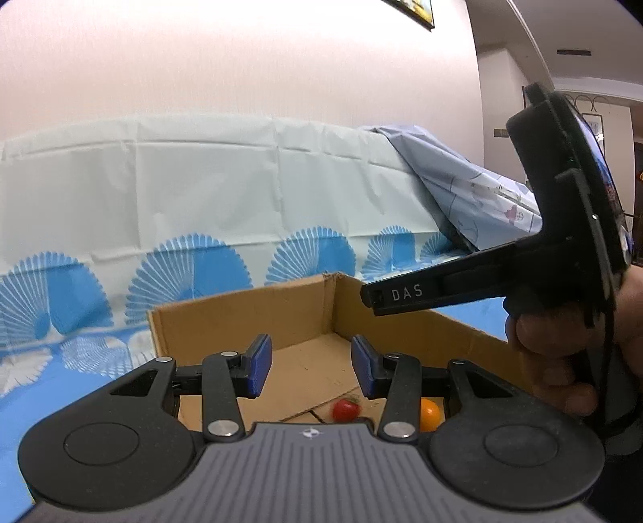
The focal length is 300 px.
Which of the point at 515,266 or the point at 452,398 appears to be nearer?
the point at 452,398

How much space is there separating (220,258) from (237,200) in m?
0.130

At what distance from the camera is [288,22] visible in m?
0.736

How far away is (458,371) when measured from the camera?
0.082 m

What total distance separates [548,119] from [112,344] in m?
0.615

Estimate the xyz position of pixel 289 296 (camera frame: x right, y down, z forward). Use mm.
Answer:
(-33, 37, 422)

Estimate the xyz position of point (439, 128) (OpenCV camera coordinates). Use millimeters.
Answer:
(642, -721, 1306)

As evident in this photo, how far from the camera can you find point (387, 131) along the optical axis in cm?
94.0

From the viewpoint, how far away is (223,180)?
587mm

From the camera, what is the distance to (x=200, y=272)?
564mm

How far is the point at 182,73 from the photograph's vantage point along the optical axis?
1.983 ft

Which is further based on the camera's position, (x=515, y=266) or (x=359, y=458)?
(x=515, y=266)

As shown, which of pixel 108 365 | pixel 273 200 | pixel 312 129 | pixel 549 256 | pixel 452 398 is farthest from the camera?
pixel 312 129

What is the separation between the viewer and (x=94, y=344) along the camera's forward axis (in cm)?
42.8

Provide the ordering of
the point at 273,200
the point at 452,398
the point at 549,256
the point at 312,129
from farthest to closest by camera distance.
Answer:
the point at 312,129, the point at 273,200, the point at 549,256, the point at 452,398

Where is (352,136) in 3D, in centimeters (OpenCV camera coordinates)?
(11.5, -38.8, 80.7)

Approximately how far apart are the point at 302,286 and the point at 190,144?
15.10 inches

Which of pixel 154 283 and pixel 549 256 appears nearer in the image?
pixel 549 256

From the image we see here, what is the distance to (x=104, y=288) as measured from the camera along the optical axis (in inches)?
17.49

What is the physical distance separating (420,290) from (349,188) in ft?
2.251

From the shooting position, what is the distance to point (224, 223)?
0.595 metres

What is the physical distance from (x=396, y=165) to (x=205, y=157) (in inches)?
24.40

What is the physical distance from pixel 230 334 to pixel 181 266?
22.8 cm
